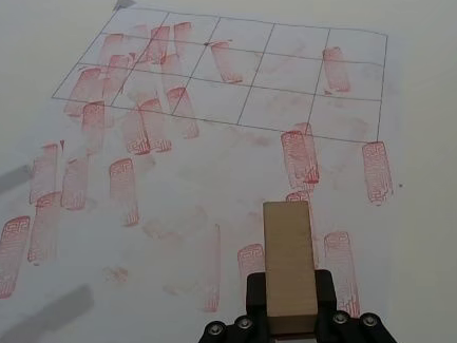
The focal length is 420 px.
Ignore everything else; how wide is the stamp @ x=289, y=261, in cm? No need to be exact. 2
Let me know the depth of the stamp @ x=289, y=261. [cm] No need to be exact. 16
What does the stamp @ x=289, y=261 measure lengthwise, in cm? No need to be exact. 5
